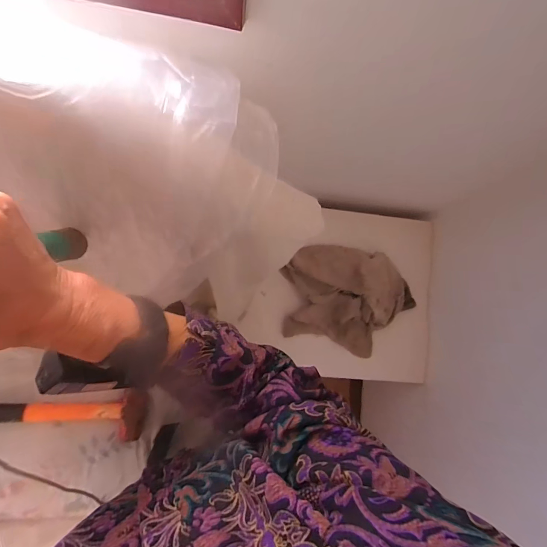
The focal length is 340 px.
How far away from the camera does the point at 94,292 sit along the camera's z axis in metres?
0.220

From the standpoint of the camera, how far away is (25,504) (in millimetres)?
584

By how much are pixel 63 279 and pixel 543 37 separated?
22.54 inches

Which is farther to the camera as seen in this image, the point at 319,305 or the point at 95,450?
the point at 319,305

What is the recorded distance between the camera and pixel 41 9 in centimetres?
23.3

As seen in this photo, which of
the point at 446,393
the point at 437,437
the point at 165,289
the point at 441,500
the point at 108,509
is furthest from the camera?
the point at 437,437

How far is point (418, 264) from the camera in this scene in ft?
2.627

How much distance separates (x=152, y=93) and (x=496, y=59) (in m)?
0.487

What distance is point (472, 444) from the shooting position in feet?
2.339

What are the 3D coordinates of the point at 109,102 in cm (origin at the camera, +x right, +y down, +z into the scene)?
(-11.2, -11.7, 23.2)

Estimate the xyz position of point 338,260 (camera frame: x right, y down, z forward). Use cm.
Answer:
(14.2, -2.8, 74.5)

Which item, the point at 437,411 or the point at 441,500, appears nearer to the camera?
the point at 441,500

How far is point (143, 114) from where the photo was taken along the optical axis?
0.797 ft

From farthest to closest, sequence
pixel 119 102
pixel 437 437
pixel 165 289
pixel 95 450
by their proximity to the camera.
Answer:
pixel 437 437 → pixel 95 450 → pixel 165 289 → pixel 119 102

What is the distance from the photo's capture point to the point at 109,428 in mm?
583

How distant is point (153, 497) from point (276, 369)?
138 mm

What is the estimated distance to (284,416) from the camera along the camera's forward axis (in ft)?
0.850

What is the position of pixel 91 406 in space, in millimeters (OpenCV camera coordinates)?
(-301, 221, 563)

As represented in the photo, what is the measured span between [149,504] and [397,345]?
697 millimetres

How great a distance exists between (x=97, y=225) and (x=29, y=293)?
5.46 inches

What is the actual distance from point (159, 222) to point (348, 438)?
234 mm

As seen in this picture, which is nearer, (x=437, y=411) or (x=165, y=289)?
(x=165, y=289)

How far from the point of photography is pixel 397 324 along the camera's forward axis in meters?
0.821
